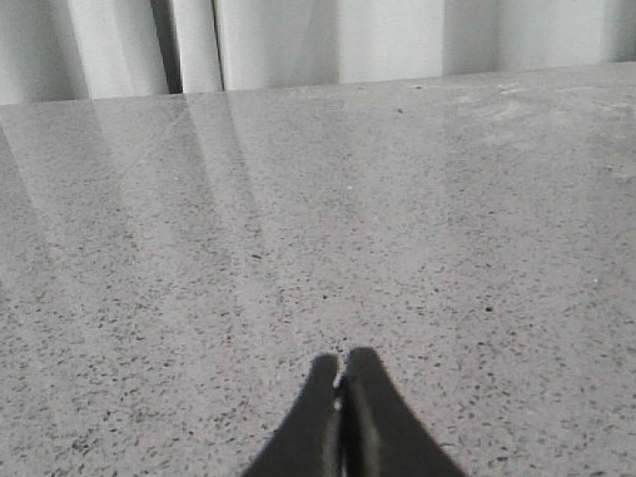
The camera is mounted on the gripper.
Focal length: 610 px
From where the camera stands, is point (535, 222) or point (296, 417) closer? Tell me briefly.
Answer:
Comparing point (535, 222) with point (296, 417), the nearer to the camera is point (296, 417).
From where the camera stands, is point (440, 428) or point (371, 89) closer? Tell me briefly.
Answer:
Comparing point (440, 428) with point (371, 89), the nearer to the camera is point (440, 428).
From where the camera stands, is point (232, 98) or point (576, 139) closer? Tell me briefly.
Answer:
Comparing point (232, 98) with point (576, 139), the nearer to the camera is point (576, 139).
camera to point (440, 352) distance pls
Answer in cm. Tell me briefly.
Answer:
The z-distance from the camera to point (440, 352) is 24.5 centimetres.
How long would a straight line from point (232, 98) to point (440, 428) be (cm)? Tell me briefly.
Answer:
Point (232, 98) and point (440, 428) sit about 48.0 centimetres from each other.
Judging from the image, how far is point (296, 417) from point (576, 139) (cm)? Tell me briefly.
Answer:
distance from point (296, 417) to point (576, 139) is roughly 40.6 centimetres
